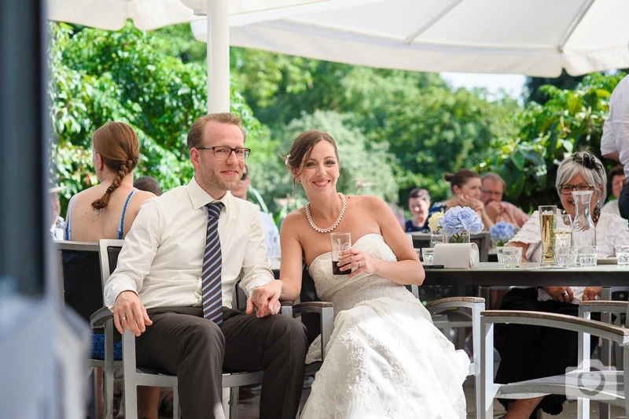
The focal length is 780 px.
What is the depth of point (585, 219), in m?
3.65
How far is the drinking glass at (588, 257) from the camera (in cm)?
339.8
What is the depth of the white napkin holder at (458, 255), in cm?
349.0
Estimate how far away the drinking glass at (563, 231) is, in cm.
361.7
